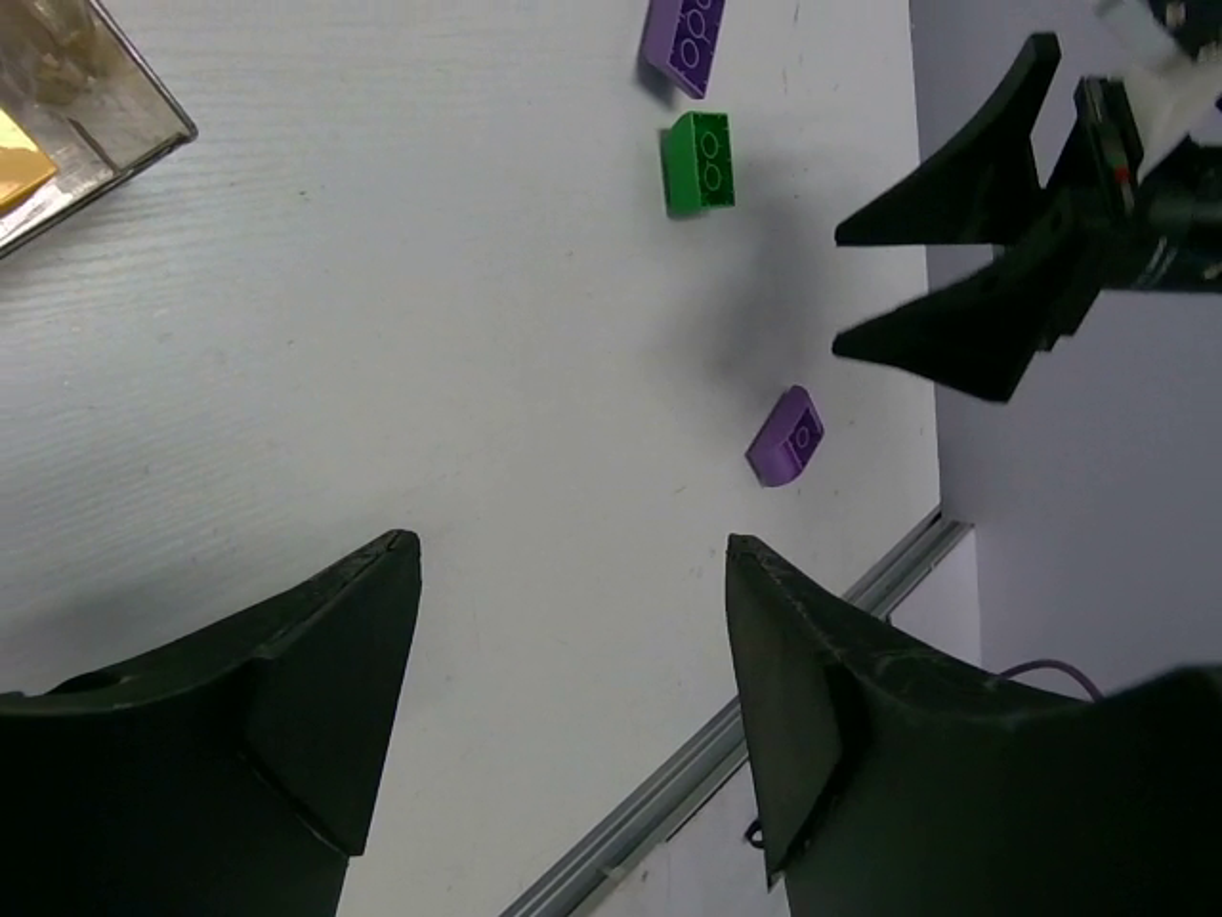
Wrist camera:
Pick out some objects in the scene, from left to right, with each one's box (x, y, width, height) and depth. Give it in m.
1. green toy brick: [663, 113, 72, 103], 0.384 m
2. purple toy brick: [747, 386, 78, 101], 0.473 m

